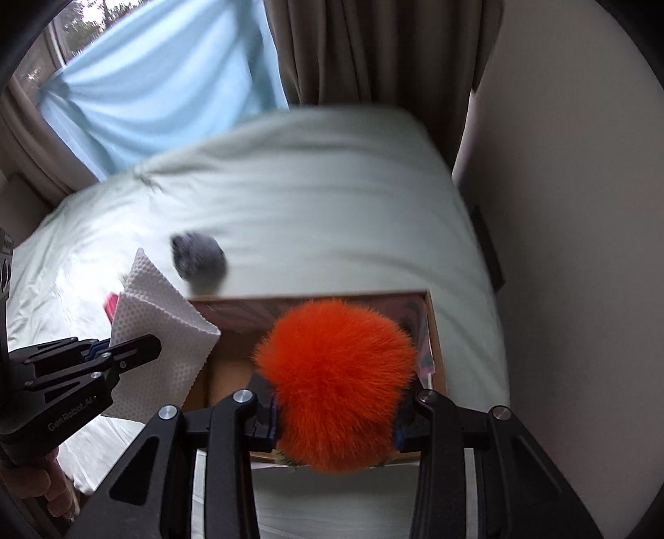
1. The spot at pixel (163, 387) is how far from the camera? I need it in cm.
13.1 cm
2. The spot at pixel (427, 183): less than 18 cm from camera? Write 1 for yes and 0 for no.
0
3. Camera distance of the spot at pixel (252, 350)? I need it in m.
0.321 m
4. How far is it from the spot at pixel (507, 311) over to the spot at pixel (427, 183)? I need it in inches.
14.2 in
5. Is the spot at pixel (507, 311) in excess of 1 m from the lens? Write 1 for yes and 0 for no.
0
